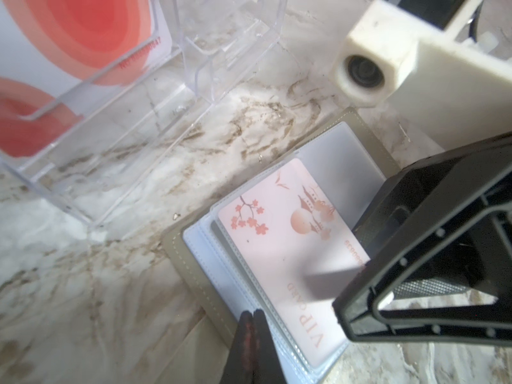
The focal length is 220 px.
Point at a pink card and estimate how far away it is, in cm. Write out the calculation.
Location: (304, 255)
Opposite edges: (263, 290), (351, 232)
Size in the image = √((351 - 263)² + (290 - 232)²) = 105 px
True size ≈ 5.3 cm
Distance = focal length · true size / size in the image = 220 · 5.3 / 105 = 11.1 cm
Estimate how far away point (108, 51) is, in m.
0.093
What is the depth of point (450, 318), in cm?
7.8
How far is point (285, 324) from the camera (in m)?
0.102
